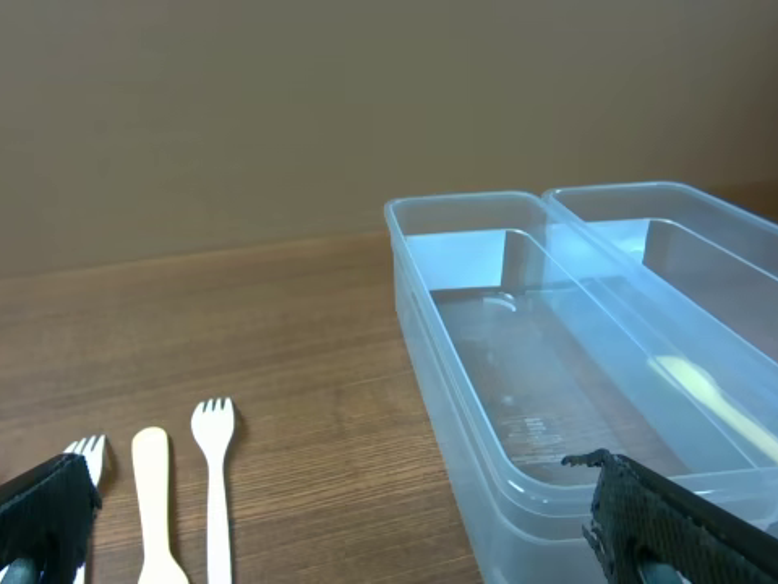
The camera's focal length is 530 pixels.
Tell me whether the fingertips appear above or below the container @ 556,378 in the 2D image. In the 2D image, the fingertips are below the container @ 556,378.
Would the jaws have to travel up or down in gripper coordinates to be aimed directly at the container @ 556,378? Move the gripper down.
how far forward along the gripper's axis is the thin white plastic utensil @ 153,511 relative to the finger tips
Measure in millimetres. 142 millimetres or so.
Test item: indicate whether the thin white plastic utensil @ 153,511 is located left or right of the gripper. Left!
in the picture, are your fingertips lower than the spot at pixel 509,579 No.
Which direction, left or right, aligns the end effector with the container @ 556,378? It's right for the container @ 556,378.
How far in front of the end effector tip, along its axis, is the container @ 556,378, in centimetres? Approximately 24.9 centimetres.
